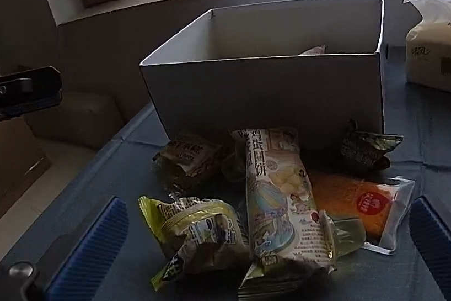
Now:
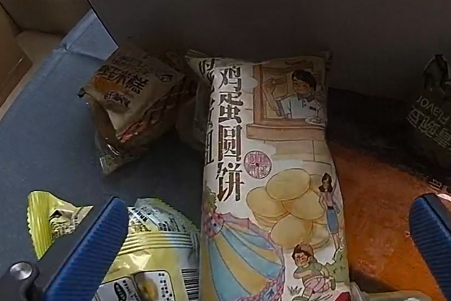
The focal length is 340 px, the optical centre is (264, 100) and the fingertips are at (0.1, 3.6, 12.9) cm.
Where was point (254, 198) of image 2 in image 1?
[271, 176]
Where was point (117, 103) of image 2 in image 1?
[186, 159]
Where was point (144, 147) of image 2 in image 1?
[199, 185]
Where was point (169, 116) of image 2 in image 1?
[216, 166]
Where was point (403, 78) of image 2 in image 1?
[338, 135]
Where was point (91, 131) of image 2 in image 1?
[158, 183]
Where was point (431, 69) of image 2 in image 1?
[349, 126]
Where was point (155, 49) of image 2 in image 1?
[201, 133]
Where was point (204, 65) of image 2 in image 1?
[241, 132]
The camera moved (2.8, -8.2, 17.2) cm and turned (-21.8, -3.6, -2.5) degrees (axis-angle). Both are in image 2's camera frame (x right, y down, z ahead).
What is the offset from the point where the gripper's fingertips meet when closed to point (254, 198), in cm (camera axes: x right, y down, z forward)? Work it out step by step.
Same point in image 1: (271, 176)
Lens distortion: small
Corrected for the turn = (271, 176) rotated by (21.8, 3.6, 2.5) degrees = (292, 46)
Disparity in y = 46 - 198 = -152 px
Pixels from centre = 46 - 100 = -54 px
Depth = (focal length · move down - pixels from centre · move ahead) / disparity = (340 · (-8.2) - (-54) · 17.2) / (-152) = (-2788 - (-928.8)) / (-152) = -1859.2 / (-152) = 12.2 cm
Right of the camera = (x - centre x) · depth / focal length = (254 - 264) · 12.2 / 340 = -0.4 cm
Down from the camera = (y - centre y) · depth / focal length = (198 - 100) · 12.2 / 340 = 3.5 cm
Offset = (right, down, depth) - fingertips = (-0.4, 3.5, 12.2) - (0.1, 3.6, 12.9) = (-0.5, -0.1, -0.7) cm
Would closing now pinch that exact spot? yes
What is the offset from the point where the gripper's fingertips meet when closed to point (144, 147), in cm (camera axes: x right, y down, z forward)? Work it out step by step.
Same point in image 1: (199, 185)
Lens distortion: small
Corrected for the turn = (199, 185) rotated by (21.8, 3.6, 2.5) degrees = (221, 51)
Disparity in y = 51 - 147 = -96 px
Pixels from centre = 51 - 100 = -49 px
Depth = (focal length · move down - pixels from centre · move ahead) / disparity = (340 · (-8.2) - (-49) · 17.2) / (-96) = (-2788 - (-842.8)) / (-96) = -1945.2 / (-96) = 20.3 cm
Right of the camera ≈ -7.5 cm
Down from the camera ≈ 2.9 cm
Offset = (right, down, depth) - fingertips = (-7.5, 2.9, 20.3) - (0.1, 3.6, 12.9) = (-7.6, -0.7, 7.4) cm
Would closing now pinch that exact spot? no
